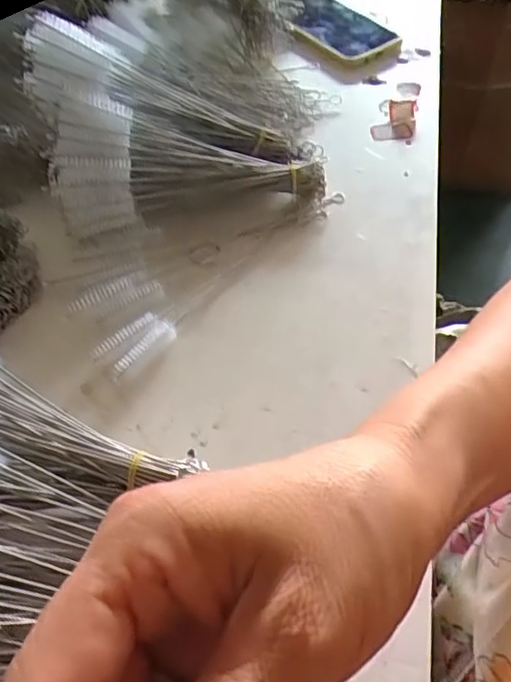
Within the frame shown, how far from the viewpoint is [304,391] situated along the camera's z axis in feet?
1.253

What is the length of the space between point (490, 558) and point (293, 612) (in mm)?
192

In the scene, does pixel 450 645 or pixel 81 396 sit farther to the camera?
pixel 81 396

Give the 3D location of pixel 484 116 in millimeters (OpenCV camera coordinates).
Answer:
(468, -459, 1226)

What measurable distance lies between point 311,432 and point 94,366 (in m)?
0.146

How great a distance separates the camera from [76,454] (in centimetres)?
32.1

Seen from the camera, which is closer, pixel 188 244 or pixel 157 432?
pixel 157 432

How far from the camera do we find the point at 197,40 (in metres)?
0.585

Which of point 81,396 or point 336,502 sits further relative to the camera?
point 81,396

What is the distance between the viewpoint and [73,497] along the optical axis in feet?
1.014

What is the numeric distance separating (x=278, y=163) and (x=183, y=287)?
0.428 feet

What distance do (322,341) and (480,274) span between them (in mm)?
1421

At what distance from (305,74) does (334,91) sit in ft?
0.101

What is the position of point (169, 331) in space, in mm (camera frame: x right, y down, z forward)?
(-57, -6, 396)

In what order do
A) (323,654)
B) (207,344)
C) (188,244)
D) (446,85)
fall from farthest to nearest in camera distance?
(446,85) > (188,244) > (207,344) > (323,654)

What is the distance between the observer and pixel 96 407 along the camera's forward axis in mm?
373

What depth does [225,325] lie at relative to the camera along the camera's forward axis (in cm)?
41.4

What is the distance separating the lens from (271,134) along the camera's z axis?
48.6 cm

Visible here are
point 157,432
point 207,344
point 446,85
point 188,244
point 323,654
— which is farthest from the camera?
point 446,85

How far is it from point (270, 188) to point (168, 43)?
0.696 feet

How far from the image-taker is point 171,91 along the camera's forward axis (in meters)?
0.479

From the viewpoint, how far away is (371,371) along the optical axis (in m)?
0.390

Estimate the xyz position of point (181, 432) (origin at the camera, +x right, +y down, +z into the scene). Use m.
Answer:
(-0.045, 0.056, 0.364)
